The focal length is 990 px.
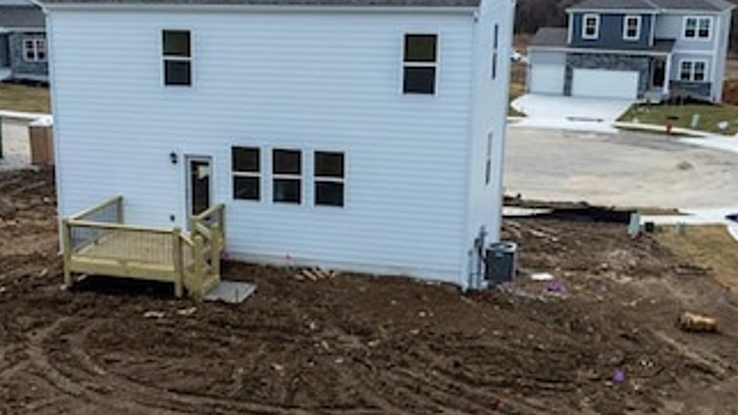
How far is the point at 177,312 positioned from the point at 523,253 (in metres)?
9.32

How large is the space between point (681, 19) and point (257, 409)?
1906 inches

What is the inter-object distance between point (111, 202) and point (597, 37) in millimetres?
42507

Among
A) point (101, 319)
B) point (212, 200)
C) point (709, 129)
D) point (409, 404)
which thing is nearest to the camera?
point (409, 404)

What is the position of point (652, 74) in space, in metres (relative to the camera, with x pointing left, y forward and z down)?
(-15.27, 56.70, -7.16)

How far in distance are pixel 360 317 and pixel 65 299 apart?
5240 millimetres

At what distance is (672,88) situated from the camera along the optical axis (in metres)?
56.7

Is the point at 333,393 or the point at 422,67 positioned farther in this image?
the point at 422,67

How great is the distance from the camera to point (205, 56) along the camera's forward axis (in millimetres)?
18529

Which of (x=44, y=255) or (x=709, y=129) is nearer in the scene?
(x=44, y=255)

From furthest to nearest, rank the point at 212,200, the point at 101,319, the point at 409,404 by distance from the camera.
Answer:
the point at 212,200 > the point at 101,319 > the point at 409,404

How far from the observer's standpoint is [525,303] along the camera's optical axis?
727 inches

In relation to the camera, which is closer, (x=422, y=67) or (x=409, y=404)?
(x=409, y=404)

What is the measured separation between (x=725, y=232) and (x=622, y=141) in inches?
678

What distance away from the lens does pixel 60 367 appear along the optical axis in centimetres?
1416

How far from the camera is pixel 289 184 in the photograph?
18.9m

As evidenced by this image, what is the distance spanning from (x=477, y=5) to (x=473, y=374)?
20.7ft

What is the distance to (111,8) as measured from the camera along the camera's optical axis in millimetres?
18536

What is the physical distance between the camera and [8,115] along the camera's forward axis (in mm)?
44000

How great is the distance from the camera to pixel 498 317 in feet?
56.8

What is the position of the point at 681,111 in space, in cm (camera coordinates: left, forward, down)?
(-1557, 5229, -475)

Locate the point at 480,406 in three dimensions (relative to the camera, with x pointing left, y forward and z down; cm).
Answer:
(-151, 1370, 274)

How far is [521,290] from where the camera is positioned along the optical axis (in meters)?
19.5
